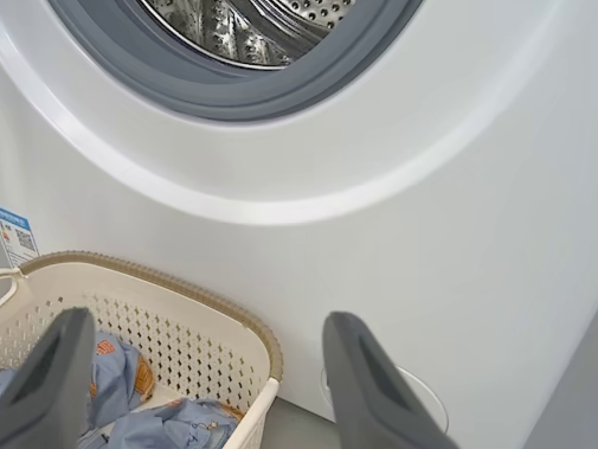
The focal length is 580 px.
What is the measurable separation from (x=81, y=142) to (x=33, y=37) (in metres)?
0.09

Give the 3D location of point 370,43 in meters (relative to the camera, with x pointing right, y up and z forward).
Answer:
(0.039, 0.103, 0.347)

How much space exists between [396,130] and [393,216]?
2.10 inches

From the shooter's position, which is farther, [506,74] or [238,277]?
[238,277]

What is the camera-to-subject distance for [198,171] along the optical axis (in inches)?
18.26

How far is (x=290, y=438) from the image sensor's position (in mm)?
548

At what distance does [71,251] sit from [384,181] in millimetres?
354

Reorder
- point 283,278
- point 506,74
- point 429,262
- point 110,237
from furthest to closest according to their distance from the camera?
point 110,237, point 283,278, point 429,262, point 506,74

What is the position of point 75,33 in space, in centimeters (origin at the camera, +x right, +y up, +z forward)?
(-17.1, 14.8, 43.2)

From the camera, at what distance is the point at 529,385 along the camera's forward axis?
0.41 m

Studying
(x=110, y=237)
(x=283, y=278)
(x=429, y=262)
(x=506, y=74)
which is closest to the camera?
(x=506, y=74)

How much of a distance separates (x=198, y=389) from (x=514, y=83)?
39.1cm

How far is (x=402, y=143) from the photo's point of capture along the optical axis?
374 millimetres

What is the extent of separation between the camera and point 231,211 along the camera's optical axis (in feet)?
1.51

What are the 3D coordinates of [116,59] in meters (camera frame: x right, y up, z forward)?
(-0.137, 0.125, 0.431)

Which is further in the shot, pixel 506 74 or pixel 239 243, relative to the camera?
pixel 239 243

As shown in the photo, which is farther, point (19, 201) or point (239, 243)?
point (19, 201)

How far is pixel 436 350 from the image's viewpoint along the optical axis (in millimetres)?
433

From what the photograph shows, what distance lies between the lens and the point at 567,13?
29.0 cm

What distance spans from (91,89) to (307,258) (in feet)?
0.73

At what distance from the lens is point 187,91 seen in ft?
1.40

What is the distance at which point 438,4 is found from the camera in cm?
32.2

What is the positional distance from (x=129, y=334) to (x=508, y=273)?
0.36 metres
